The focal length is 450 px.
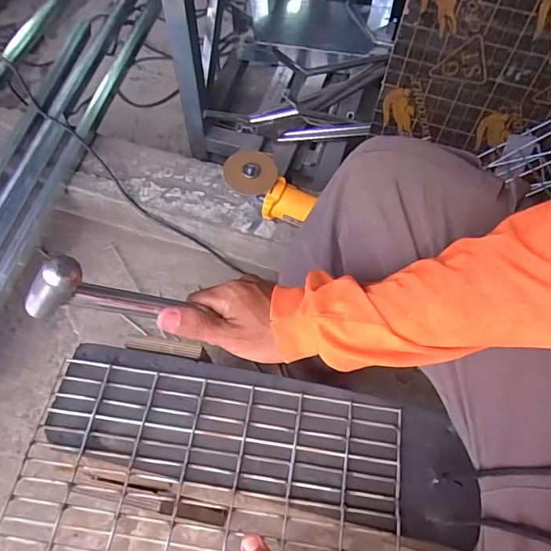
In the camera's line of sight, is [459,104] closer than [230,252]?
Yes

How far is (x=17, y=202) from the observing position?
0.833 metres

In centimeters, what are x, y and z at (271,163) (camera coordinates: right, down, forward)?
(-0.6, -19.8, 80.1)

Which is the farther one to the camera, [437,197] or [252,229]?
[252,229]

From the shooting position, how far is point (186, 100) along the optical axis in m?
1.145

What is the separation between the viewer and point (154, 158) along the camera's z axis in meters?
0.912

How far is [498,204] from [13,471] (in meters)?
0.814

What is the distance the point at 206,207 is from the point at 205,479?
0.523m

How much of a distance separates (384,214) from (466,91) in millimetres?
476

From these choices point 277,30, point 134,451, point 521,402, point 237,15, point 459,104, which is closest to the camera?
point 521,402

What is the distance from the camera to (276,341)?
14.83 inches

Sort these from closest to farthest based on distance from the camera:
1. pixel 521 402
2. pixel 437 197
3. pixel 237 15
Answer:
pixel 521 402 → pixel 437 197 → pixel 237 15

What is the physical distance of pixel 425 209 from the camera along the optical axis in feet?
1.337

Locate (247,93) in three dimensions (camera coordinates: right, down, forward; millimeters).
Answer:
(-93, -602, 1504)

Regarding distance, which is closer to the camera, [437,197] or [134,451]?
[437,197]

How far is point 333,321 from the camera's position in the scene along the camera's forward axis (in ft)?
1.174

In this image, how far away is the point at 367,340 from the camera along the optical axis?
35.4 cm

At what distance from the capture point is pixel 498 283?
11.63 inches

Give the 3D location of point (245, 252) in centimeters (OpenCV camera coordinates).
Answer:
(-5.8, -4.4, 88.3)

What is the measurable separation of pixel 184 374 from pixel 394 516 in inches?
10.53

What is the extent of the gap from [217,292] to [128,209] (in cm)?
56.0

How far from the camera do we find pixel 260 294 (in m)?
0.391

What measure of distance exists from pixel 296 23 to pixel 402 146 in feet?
3.743
